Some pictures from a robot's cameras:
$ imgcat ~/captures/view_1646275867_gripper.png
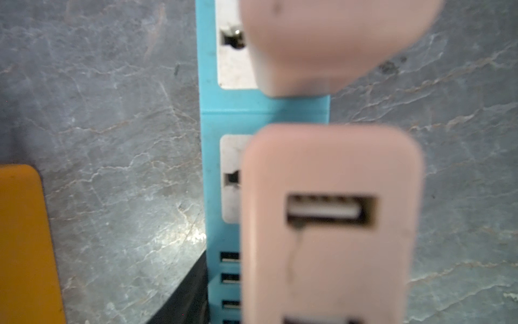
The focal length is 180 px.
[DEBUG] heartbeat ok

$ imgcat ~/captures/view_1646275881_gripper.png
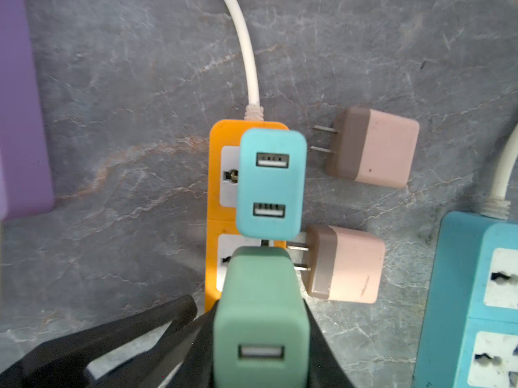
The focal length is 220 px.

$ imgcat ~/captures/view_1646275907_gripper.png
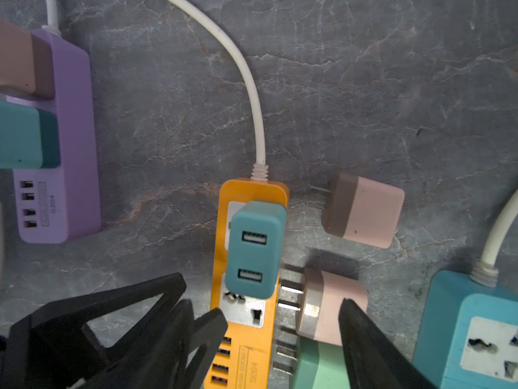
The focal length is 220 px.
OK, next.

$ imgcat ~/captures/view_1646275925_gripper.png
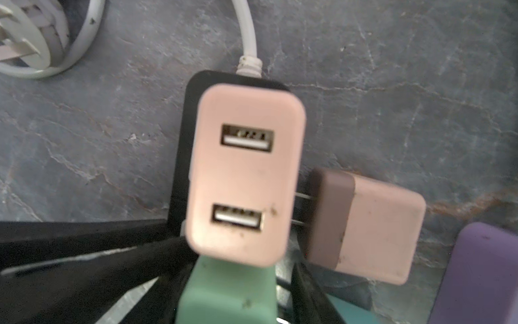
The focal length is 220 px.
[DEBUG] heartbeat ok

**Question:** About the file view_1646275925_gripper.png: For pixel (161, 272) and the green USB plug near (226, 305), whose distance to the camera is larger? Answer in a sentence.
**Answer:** Out of pixel (161, 272) and the green USB plug near (226, 305), the one further from the camera is pixel (161, 272).

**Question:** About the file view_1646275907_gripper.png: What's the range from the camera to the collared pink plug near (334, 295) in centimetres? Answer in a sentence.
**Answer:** The scene depth at the collared pink plug near (334, 295) is 15.3 centimeters.

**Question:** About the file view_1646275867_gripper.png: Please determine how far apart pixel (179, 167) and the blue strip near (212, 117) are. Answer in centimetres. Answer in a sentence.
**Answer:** The straight-line distance between pixel (179, 167) and the blue strip near (212, 117) is 5.4 centimeters.

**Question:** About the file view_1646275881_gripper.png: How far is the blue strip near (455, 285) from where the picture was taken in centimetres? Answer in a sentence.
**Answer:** The depth of the blue strip near (455, 285) is 14.5 centimeters.

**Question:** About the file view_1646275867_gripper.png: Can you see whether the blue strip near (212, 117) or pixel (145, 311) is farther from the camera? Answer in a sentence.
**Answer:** Between the blue strip near (212, 117) and pixel (145, 311), the greater distance from the camera belongs to pixel (145, 311).

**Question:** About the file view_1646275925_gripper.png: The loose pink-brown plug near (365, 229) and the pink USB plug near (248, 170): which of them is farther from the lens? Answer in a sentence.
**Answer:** Between the pink USB plug near (248, 170) and the loose pink-brown plug near (365, 229), the one that lies farther from the camera is the loose pink-brown plug.

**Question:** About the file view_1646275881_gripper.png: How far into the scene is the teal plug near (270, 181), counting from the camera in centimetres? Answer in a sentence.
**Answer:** Looking through the camera, the teal plug near (270, 181) is about 8.3 centimeters away.

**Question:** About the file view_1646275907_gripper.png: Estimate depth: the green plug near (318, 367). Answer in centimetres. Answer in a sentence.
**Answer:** Seen from the camera, the green plug near (318, 367) lies at a depth of 16.0 centimeters.

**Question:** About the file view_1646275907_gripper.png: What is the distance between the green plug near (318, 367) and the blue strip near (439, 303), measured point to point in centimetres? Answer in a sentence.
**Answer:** Taking depth into account, the green plug near (318, 367) and the blue strip near (439, 303) are 9.6 centimeters apart.

